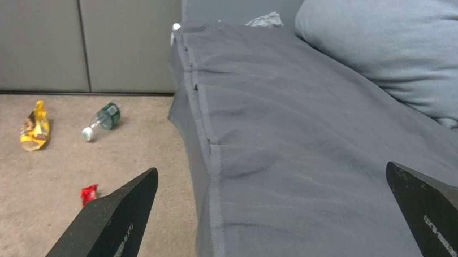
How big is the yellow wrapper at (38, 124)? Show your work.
Real size ≈ 15.5 cm
Opposite edges: (26, 150), (46, 111)
Apparent size = √((46 - 26)² + (150 - 111)²) = 44 px
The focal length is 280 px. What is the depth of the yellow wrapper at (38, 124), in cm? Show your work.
Depth = focal length · real size / apparent size = 280 · 15.5 / 44 = 98.6 cm
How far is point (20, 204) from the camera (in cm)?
69.9
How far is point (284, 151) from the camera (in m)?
0.331
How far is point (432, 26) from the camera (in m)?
0.473
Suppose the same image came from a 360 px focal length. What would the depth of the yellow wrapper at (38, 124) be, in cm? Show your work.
Depth = focal length · real size / apparent size = 360 · 15.5 / 44 = 126.8 cm
